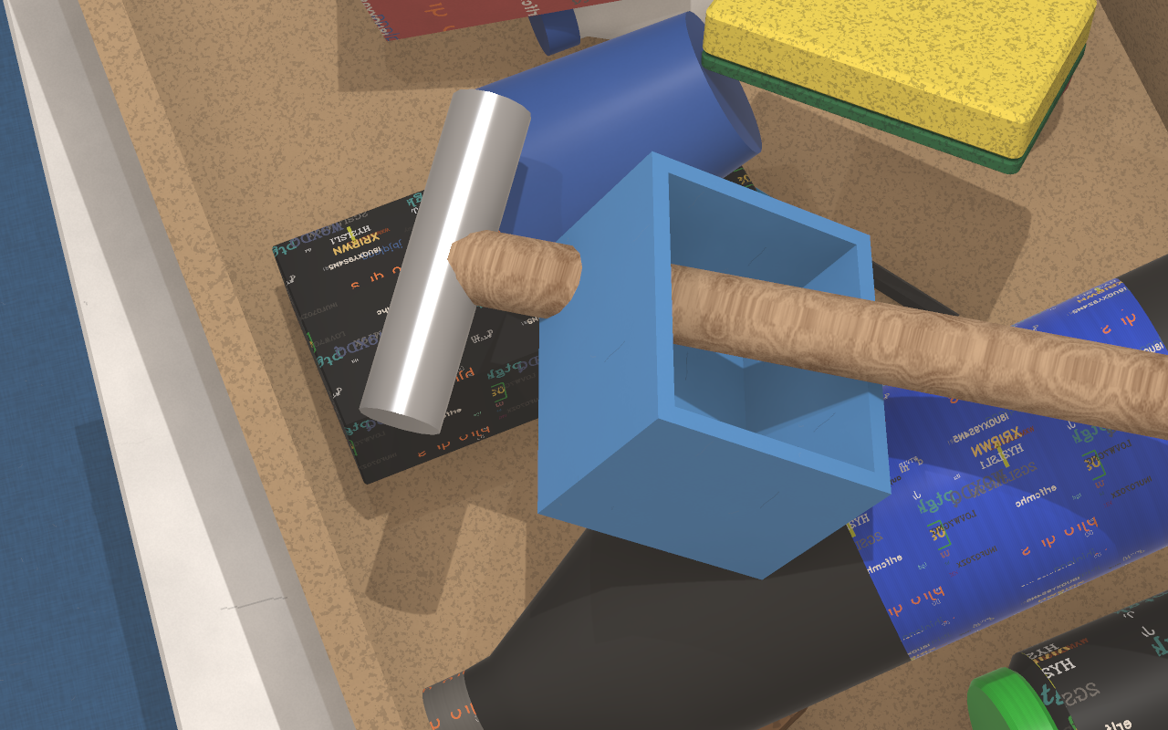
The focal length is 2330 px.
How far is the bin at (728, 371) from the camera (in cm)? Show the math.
Physical span ≈ 11.1 cm
Endpoints: (547, 318), (884, 418)
Span in the image = sqrt((884 - 547)^2 + (418 - 318)^2) = 352 px
Distance = focal length * physical span / span in the image = 2330 * 11.1 / 352 = 73.5 cm
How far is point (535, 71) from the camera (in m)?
0.822
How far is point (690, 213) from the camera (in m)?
0.731
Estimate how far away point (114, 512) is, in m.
1.719
